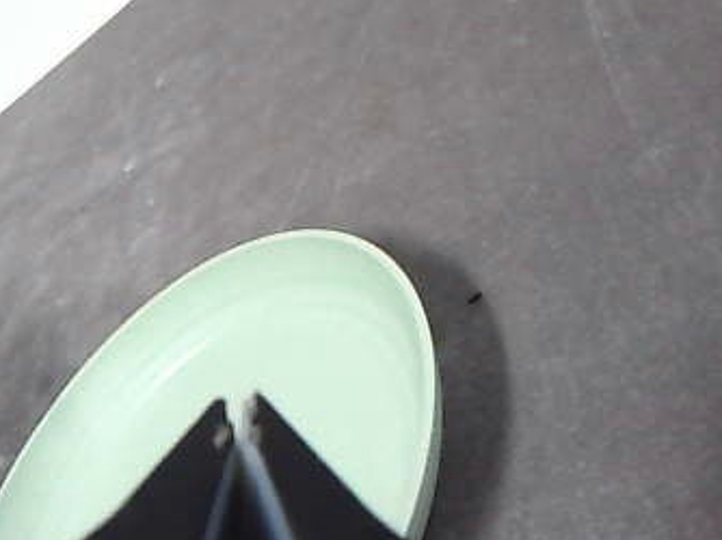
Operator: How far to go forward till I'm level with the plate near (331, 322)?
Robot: 0.179 m
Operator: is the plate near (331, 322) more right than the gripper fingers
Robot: yes
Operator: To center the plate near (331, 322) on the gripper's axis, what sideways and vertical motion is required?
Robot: right 0.031 m, then down 0.074 m
